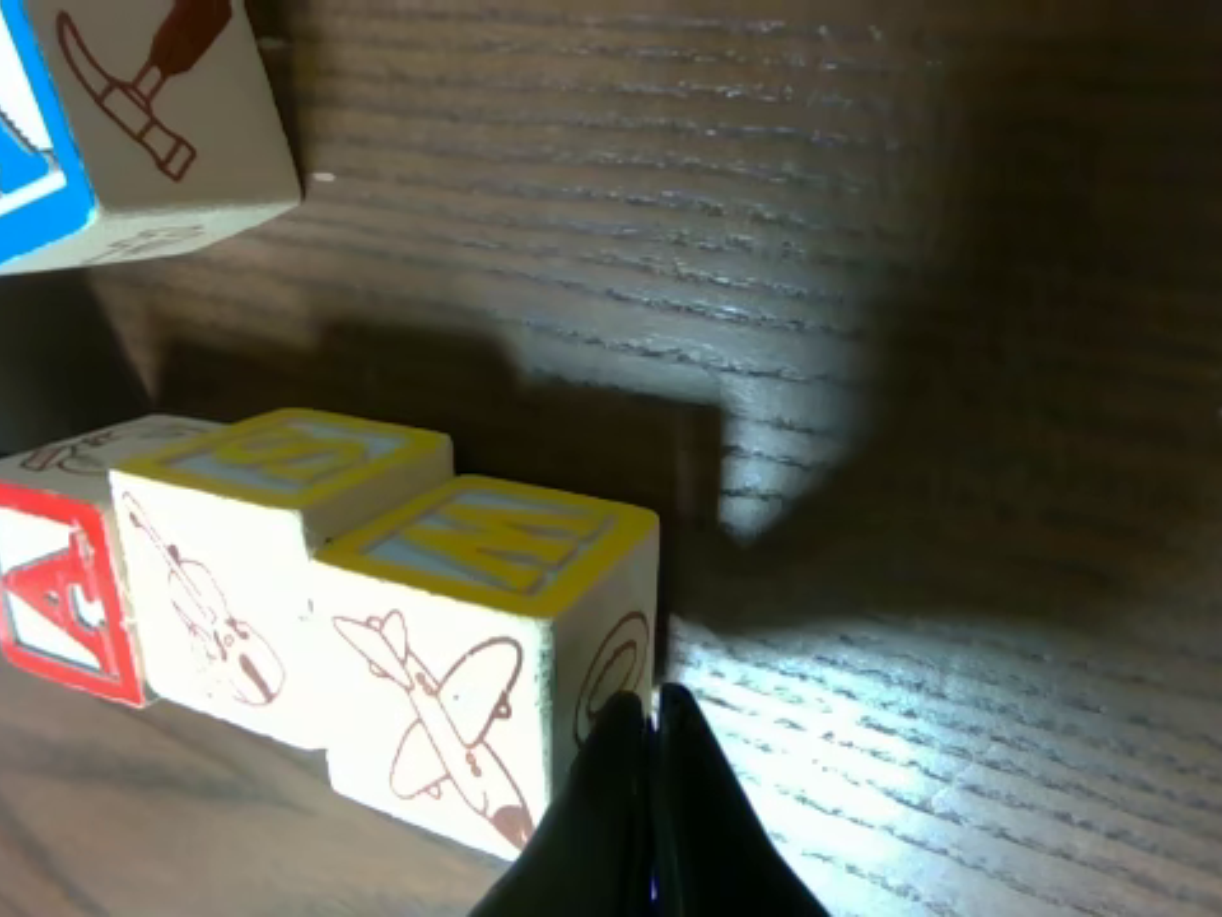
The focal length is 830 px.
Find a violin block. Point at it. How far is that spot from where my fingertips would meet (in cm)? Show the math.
Where the fingertips would meet: pixel (629, 758), depth ≈ 9.5 cm
Violin block: pixel (235, 500), depth ≈ 8.9 cm
Ahead = object depth − fingertip depth = 8.9 − 9.5 = -0.6 cm
Right of the fingertips ≈ -4.3 cm
Down from the fingertips ≈ -3.0 cm
Total distance = √(ahead² + right² + down²) = √((-0.6)² + (-4.3)² + (-3.0)²) = 5.3 cm
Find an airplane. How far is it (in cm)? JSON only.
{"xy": [462, 701], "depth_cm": 8.3}
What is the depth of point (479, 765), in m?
0.084
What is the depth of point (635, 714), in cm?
8.4
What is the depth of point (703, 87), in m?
0.086
